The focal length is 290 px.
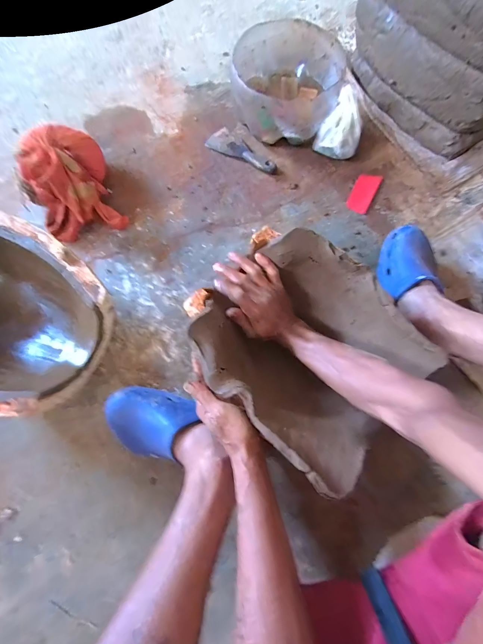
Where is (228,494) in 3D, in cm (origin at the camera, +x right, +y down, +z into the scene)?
(-1.7, 23.4, 39.7)

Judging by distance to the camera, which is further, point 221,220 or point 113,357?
point 221,220

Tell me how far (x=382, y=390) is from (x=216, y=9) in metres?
1.10

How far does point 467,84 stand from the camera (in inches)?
21.85

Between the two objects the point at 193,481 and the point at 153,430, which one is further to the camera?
the point at 153,430

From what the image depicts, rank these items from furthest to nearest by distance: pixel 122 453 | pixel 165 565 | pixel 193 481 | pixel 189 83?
pixel 189 83, pixel 122 453, pixel 193 481, pixel 165 565

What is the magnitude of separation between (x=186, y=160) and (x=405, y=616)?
85.8 centimetres

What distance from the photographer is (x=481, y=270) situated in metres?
0.60

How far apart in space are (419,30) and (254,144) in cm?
37.1

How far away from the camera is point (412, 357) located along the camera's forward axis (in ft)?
1.40

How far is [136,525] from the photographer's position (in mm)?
490

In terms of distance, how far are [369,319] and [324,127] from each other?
501mm

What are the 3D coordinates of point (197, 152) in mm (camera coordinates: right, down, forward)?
(-104, -403, 698)

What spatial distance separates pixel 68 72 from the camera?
76.3cm

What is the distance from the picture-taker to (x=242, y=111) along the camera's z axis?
0.64 m

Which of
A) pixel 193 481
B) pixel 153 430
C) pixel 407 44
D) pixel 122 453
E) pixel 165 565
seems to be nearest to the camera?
pixel 165 565

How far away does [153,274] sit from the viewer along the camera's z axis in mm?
619

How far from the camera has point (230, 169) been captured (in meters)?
0.69

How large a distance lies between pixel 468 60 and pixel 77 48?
92.7cm

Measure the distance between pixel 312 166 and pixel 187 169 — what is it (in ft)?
0.96

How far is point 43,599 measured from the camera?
0.46 m

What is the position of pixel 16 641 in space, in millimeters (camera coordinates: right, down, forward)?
(-341, 486, 446)

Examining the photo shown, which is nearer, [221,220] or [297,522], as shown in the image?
[297,522]
